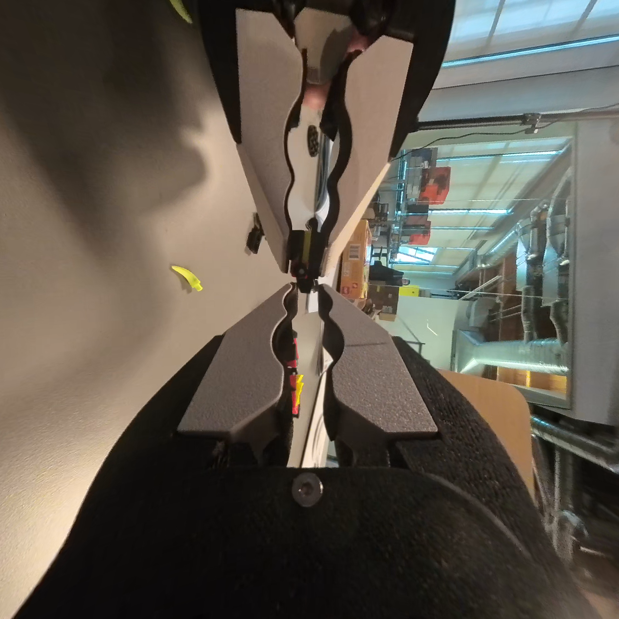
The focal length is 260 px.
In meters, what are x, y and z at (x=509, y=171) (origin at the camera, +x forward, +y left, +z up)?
(3.959, -3.054, 2.106)

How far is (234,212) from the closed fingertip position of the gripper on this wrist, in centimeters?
7.9

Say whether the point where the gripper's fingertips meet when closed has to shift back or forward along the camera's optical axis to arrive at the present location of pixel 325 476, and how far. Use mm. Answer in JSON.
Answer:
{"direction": "back", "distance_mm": 101}

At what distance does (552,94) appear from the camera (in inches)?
98.78

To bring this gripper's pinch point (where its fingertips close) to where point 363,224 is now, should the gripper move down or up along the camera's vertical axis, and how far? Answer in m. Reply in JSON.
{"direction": "up", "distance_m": 0.155}

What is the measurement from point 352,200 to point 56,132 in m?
0.11

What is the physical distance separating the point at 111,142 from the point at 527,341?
194.76 inches

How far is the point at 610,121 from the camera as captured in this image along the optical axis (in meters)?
2.45

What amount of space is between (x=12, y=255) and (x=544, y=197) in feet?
18.40

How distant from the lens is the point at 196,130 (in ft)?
0.46

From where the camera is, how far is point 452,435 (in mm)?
63

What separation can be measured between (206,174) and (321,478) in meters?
0.16

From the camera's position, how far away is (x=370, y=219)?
4.57 m

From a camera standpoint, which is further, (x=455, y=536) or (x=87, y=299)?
(x=87, y=299)

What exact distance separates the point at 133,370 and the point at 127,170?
8.8cm

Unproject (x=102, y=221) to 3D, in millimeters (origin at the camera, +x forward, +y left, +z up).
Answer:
(101, 81, 34)

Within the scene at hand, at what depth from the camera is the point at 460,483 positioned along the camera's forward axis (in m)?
0.05

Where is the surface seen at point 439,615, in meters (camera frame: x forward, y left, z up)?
(0.037, -0.018, -0.043)

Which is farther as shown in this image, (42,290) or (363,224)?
(363,224)

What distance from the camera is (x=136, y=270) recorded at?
117mm

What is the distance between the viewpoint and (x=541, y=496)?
3.00 m

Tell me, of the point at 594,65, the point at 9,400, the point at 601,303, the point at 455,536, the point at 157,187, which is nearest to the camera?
the point at 455,536

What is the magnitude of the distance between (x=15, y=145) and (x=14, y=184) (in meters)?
0.01

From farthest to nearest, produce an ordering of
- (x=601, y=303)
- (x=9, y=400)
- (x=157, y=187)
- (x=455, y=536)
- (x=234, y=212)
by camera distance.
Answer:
(x=601, y=303), (x=234, y=212), (x=157, y=187), (x=9, y=400), (x=455, y=536)

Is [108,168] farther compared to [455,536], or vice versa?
[108,168]

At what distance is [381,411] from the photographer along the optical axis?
6.9cm

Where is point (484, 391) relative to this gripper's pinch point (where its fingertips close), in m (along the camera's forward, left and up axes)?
(0.330, -0.325, -0.167)
